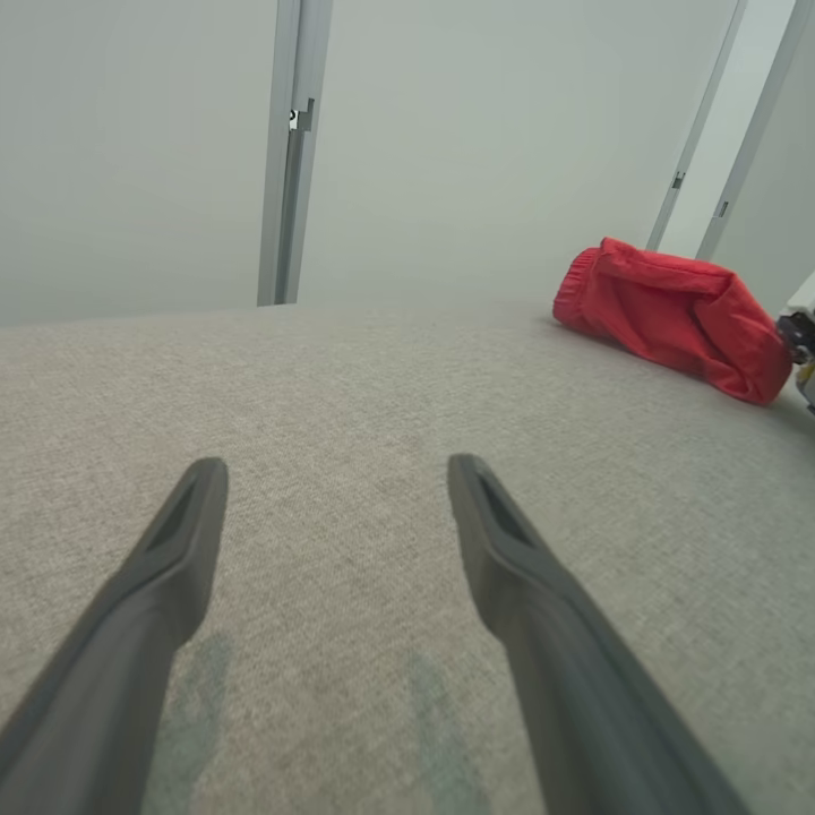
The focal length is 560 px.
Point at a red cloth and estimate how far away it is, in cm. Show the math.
Position in the image: (655, 301)
Edge pixels: (571, 266), (789, 357)
Size in the image = sqrt((789 - 571)^2 + (357 - 266)^2) = 236 px
Physical size ≈ 14.5 cm
Distance from the camera = focal length * physical size / size in the image = 560 * 14.5 / 236 = 34.4 cm
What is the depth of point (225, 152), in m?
0.615
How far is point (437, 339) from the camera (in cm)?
34.6
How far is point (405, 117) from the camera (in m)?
0.733
